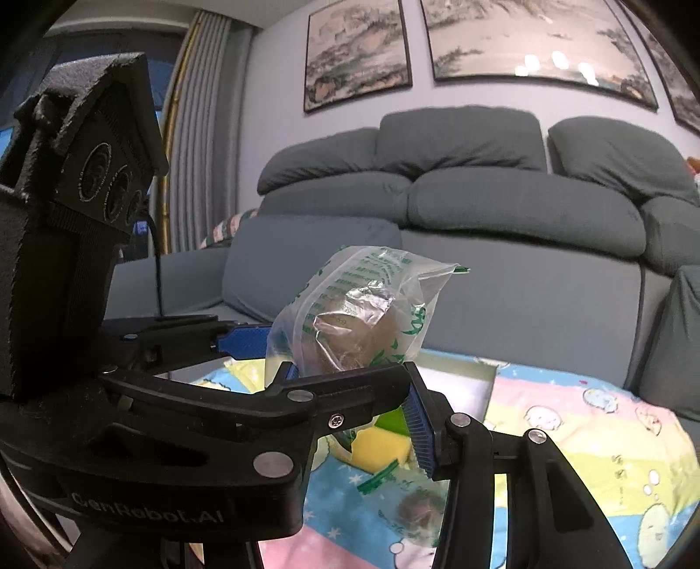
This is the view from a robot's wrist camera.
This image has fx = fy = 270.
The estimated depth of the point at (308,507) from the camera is nine inches.
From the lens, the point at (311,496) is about nine inches away.
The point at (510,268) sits twenty-two inches from the camera.
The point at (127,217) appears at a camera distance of four inches.
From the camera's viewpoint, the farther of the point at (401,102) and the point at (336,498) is the point at (401,102).
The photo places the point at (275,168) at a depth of thirty-eight inches.
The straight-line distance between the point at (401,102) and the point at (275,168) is twenty-two inches.
